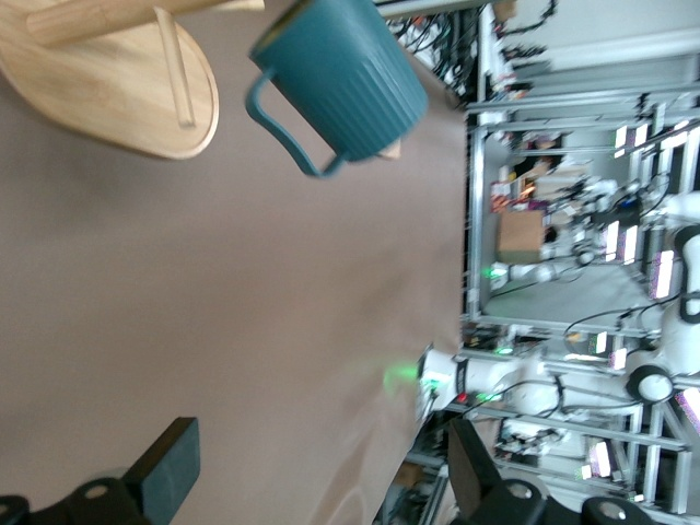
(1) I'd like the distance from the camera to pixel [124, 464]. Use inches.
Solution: 16.1 in
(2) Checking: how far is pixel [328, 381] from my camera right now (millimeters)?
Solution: 810 mm
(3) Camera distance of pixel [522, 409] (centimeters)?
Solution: 131.1 cm
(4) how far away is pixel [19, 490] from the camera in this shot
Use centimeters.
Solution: 32.7 cm
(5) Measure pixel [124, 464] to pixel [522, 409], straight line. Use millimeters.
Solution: 1199 mm
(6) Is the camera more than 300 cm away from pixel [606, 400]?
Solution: No
